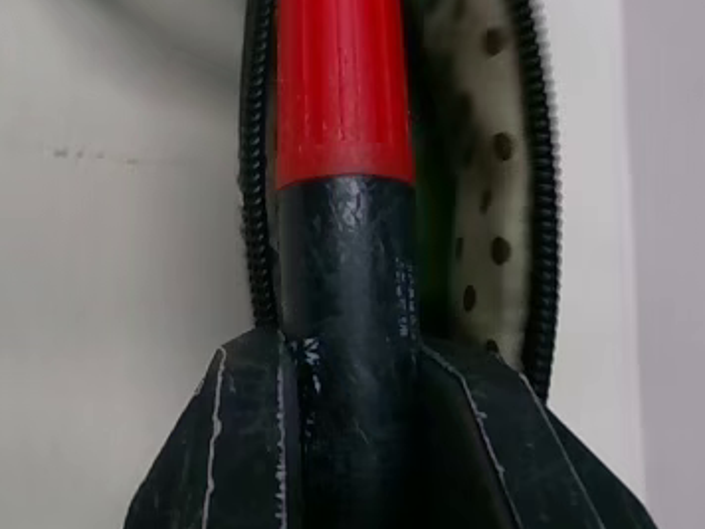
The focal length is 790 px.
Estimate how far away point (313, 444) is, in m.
0.084
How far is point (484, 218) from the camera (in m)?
0.130
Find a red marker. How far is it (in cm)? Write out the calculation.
Position in the image: (341, 113)
Opposite edges: (295, 346), (417, 340)
Size in the image = √((417 − 295)² + (346 − 340)²) = 122 px
Actual size ≈ 1.4 cm
Depth = focal length × actual size / size in the image = 790 × 1.4 / 122 = 9.1 cm
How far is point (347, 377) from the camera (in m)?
0.086
